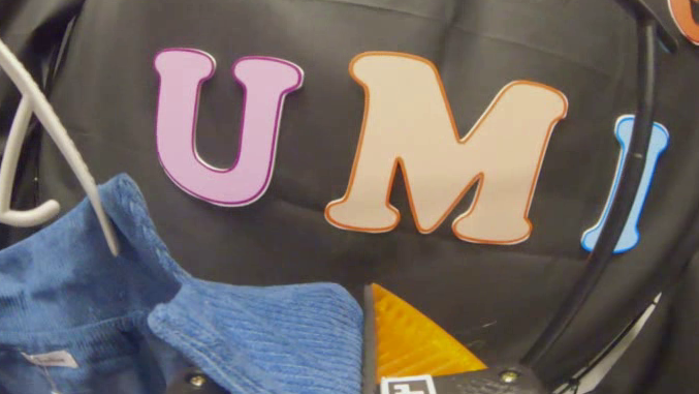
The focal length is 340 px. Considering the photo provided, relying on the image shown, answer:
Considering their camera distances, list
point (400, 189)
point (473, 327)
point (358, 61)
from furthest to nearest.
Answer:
point (473, 327) → point (400, 189) → point (358, 61)

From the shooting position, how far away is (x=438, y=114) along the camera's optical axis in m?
0.426

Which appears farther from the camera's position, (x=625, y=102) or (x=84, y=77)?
(x=84, y=77)

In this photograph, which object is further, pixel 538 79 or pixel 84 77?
pixel 84 77

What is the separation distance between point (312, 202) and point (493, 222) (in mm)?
289

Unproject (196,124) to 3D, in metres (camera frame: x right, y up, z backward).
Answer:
(-0.255, 0.126, -0.483)

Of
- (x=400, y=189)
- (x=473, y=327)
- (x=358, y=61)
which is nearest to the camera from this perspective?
(x=358, y=61)

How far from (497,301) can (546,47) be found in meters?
0.500

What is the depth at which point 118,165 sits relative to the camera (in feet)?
1.694

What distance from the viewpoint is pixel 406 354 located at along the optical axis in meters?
0.107

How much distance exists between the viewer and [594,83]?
0.405 meters

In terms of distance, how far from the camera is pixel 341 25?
416 millimetres

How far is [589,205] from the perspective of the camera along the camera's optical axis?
18.29 inches

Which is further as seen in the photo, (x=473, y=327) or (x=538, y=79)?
(x=473, y=327)

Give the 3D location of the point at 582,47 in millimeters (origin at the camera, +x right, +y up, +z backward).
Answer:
(403, 264, -392)

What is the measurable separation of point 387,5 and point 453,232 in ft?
1.356

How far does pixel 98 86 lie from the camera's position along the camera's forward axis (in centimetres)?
48.0

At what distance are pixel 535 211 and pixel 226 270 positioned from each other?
1.755 feet

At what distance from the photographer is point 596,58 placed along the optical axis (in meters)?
0.393

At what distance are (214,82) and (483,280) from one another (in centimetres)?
58.7

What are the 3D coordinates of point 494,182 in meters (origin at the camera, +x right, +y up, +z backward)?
(0.222, 0.018, -0.464)

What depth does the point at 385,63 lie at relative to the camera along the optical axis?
1.316 feet

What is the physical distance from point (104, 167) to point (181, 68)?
0.932 feet
